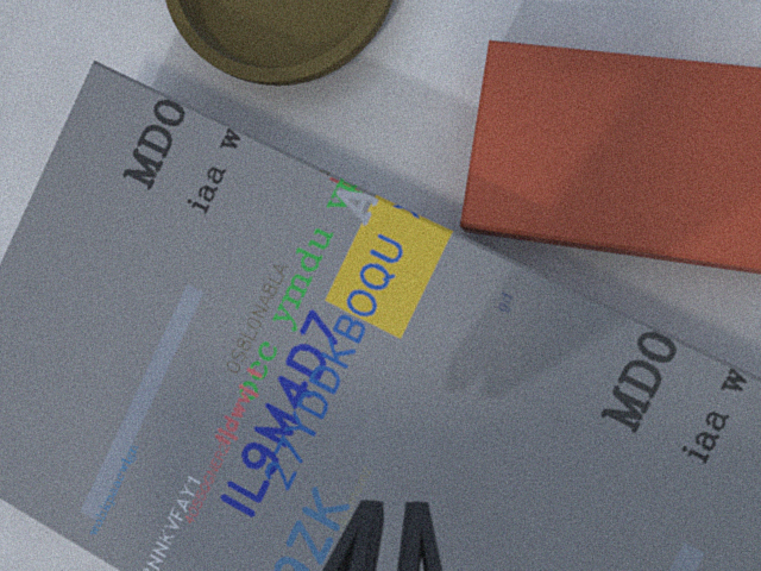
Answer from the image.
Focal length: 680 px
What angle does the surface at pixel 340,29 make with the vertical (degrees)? 90
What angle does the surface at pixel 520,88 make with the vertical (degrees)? 90
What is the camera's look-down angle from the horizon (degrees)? 77
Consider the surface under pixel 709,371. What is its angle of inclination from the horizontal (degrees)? 0
